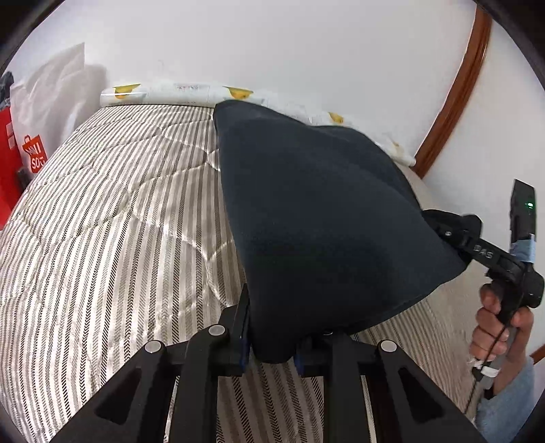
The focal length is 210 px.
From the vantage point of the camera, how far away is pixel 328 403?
0.045 m

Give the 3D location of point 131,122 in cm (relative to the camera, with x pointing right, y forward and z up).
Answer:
(-21.8, 24.1, 17.8)

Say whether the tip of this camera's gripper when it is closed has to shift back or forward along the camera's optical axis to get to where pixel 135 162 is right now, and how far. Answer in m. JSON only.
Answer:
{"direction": "forward", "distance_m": 0.056}

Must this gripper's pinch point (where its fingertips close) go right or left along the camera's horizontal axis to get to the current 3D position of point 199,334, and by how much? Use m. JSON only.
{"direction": "left", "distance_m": 0.028}

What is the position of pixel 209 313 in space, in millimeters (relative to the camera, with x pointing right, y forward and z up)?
(-37, 119, -48)

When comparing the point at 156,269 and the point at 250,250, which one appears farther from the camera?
the point at 156,269

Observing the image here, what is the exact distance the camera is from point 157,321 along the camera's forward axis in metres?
0.104

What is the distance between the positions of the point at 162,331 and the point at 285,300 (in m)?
0.075

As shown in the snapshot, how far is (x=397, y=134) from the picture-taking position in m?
0.516

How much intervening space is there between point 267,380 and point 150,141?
28.3 cm

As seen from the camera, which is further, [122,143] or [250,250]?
[122,143]

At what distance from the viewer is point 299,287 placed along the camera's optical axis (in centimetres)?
9.5

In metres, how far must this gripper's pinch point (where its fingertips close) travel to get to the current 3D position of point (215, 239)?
0.059

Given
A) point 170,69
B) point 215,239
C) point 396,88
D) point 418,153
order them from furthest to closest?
point 418,153 > point 396,88 > point 170,69 > point 215,239

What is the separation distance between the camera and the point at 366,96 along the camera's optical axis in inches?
16.52

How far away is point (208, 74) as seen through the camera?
0.327 metres

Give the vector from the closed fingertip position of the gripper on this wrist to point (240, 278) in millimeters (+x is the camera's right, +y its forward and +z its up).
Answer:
(-20, 11, 5)

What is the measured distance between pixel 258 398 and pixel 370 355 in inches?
2.70

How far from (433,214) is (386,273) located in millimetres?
156

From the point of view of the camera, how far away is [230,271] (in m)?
0.143

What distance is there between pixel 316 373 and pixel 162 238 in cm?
13.4

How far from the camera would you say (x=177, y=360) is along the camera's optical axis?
0.213 ft

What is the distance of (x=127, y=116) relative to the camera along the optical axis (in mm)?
254

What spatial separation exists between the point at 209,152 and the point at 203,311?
195 millimetres

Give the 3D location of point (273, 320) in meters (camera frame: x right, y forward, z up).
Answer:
(0.002, 0.088, -0.038)

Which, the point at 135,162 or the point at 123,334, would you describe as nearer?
the point at 123,334

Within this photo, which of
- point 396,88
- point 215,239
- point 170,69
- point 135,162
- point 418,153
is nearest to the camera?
point 215,239
